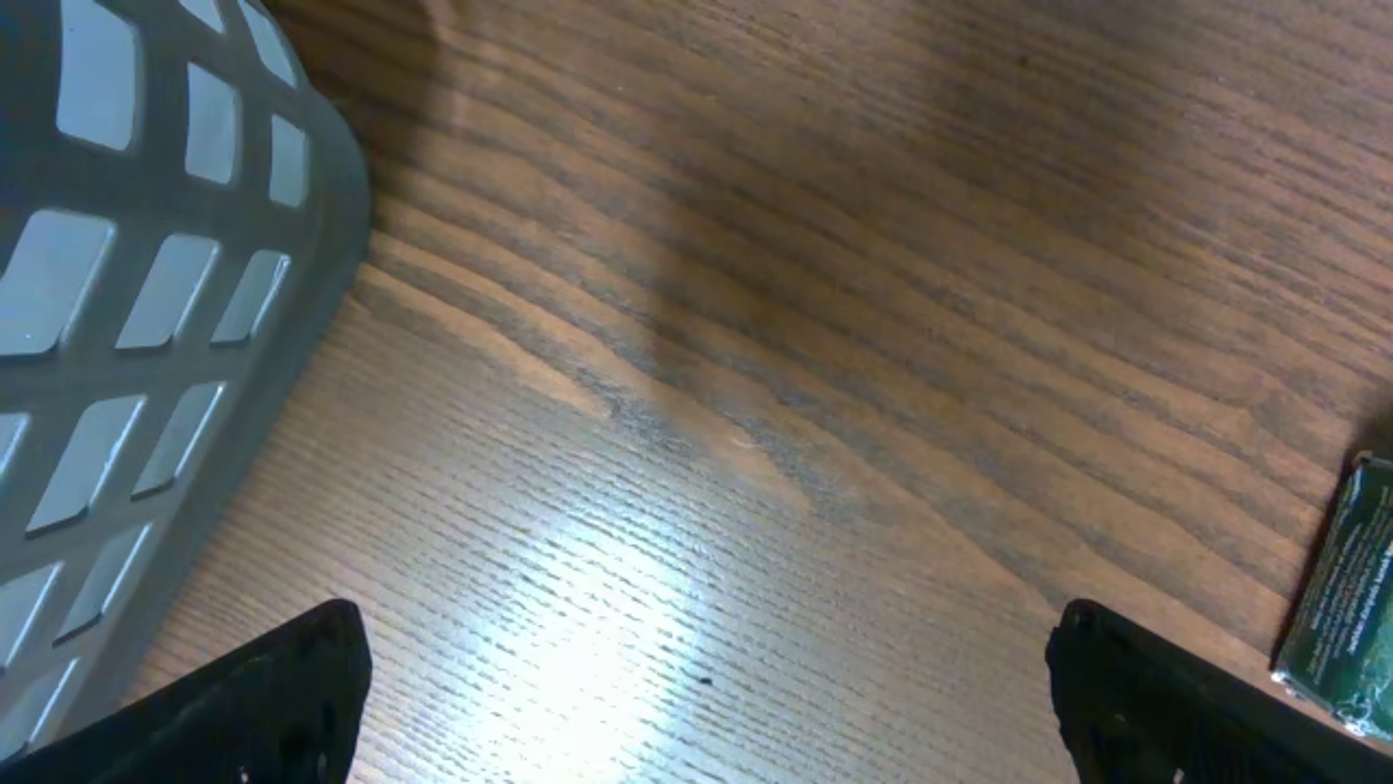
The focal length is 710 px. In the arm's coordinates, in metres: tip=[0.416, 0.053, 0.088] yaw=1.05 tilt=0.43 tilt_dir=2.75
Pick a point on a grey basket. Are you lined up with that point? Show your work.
Grey basket: at (186, 175)
Where the gripper would land: (722, 505)
Error right in the picture ≈ -0.090 m
Error up in the picture ≈ 0.070 m
Picture right, in the arm's axes = (cos(yaw), sin(yaw)) = (cos(1.05), sin(1.05)) = (0.498, 0.867)
Picture up, in the arm's axes = (-sin(yaw), cos(yaw)) = (-0.867, 0.498)
Move = error right · picture right + error up · picture up = -0.090 · (0.498, 0.867) + 0.070 · (-0.867, 0.498) = (-0.106, -0.043) m
New position = tip + move = (0.416, 0.053) + (-0.106, -0.043) = (0.310, 0.010) m
Length of the move = √((-0.106)² + (-0.043)²) = 0.114 m
Lined up (within 0.02 m)? 0.114 ≥ 0.02, so no
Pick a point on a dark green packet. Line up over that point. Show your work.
Dark green packet: at (1333, 671)
Where the gripper would land: (722, 505)
Error right in the picture ≈ 0.151 m
Error up in the picture ≈ -0.036 m
Picture right, in the arm's axes = (cos(yaw), sin(yaw)) = (cos(1.05), sin(1.05)) = (0.498, 0.867)
Picture up, in the arm's axes = (-sin(yaw), cos(yaw)) = (-0.867, 0.498)
Move = error right · picture right + error up · picture up = 0.151 · (0.498, 0.867) + (-0.036) · (-0.867, 0.498) = (0.106, 0.113) m
New position = tip + move = (0.416, 0.053) + (0.106, 0.113) = (0.522, 0.166) m
Length of the move = √(0.106² + 0.113²) = 0.155 m
Lined up before moving (within 0.02 m)? 0.155 ≥ 0.02, so no
